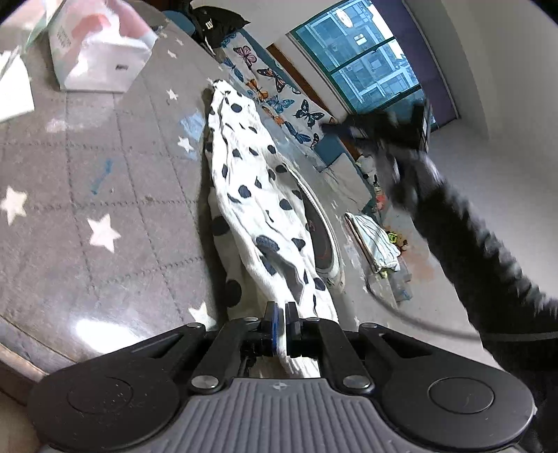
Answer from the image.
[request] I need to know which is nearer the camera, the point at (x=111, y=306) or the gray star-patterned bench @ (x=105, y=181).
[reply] Closer: the point at (x=111, y=306)
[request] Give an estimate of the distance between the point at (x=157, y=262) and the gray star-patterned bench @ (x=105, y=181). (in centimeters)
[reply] Somewhere around 7.4 cm.
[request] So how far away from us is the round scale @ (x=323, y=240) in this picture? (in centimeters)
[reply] Around 50.6 cm.
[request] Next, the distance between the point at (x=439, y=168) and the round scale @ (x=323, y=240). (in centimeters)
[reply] My estimate is 287.8 cm.
